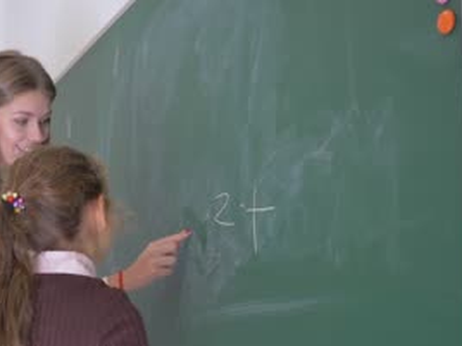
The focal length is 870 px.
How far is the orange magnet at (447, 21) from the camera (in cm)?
129.7
